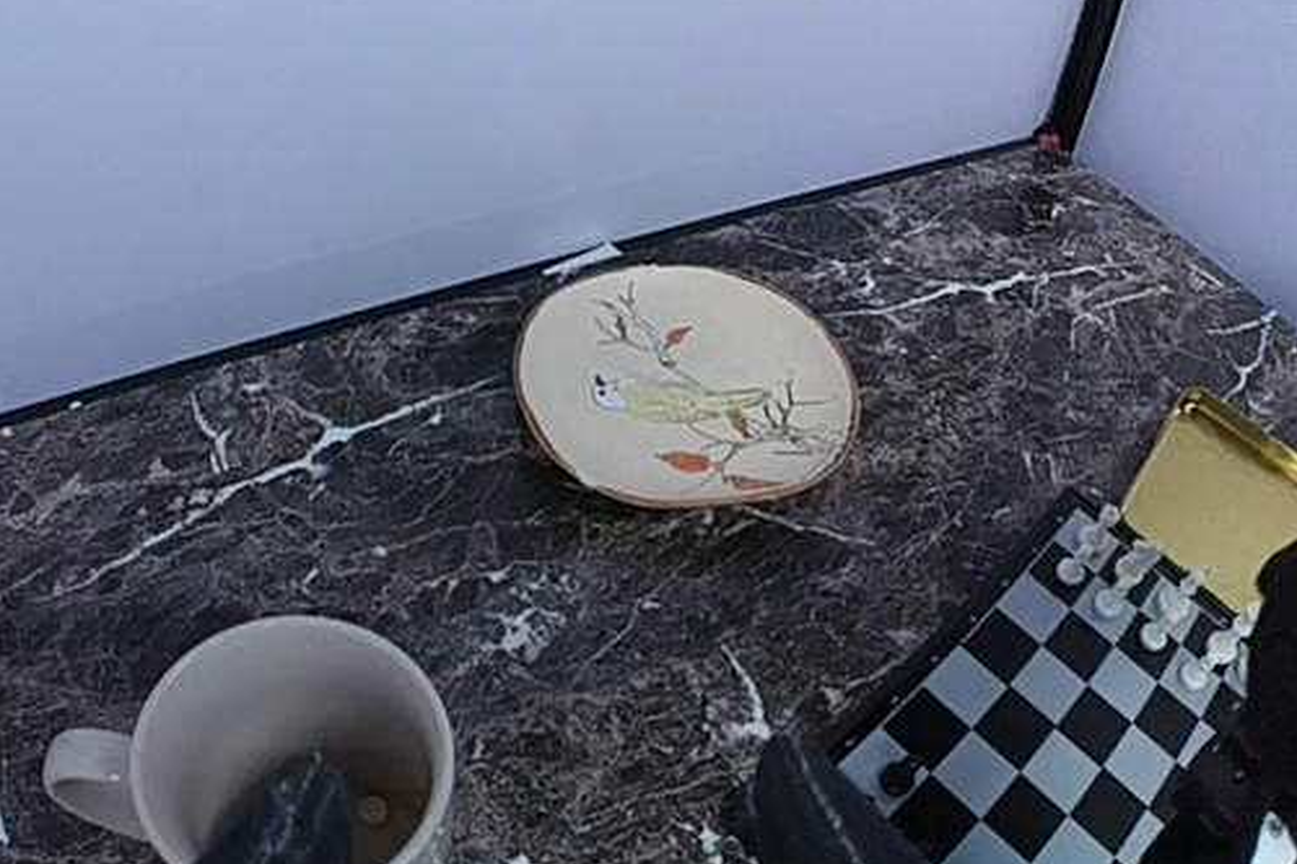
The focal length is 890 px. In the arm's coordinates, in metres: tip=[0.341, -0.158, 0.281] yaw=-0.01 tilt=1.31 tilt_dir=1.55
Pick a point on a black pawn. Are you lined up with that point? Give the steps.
Black pawn: pixel (898, 777)
Spot straight below the gripper: below the picture
Error right in the picture ~ 0.155 m
Error up in the picture ~ 0.089 m
Picture right, in the arm's axes = (cos(yaw), sin(yaw)) = (cos(-0.01), sin(-0.01)) = (1.000, -0.010)
Picture up, in the arm's axes = (-sin(yaw), cos(yaw)) = (0.010, 1.000)
Move = error right * picture right + error up * picture up = 0.155 * (1.000, -0.010) + 0.089 * (0.010, 1.000) = (0.156, 0.087) m
Target = tip + move = (0.341, -0.158) + (0.156, 0.087) = (0.497, -0.071) m
Length of the move = sqrt(0.156**2 + 0.087**2) = 0.179 m
Lined up (within 0.02 m)? 0.179 >= 0.02, so no
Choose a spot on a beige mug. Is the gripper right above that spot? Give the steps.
Beige mug: pixel (271, 691)
Spot straight below the gripper: below the picture
Error right in the picture ~ -0.084 m
Error up in the picture ~ 0.090 m
Picture right, in the arm's axes = (cos(yaw), sin(yaw)) = (cos(-0.01), sin(-0.01)) = (1.000, -0.010)
Picture up, in the arm's axes = (-sin(yaw), cos(yaw)) = (0.010, 1.000)
Move = error right * picture right + error up * picture up = -0.084 * (1.000, -0.010) + 0.090 * (0.010, 1.000) = (-0.083, 0.091) m
Target = tip + move = (0.341, -0.158) + (-0.083, 0.091) = (0.258, -0.067) m
Length of the move = sqrt((-0.083)**2 + 0.091**2) = 0.123 m
Lined up (within 0.02 m)? 0.123 >= 0.02, so no
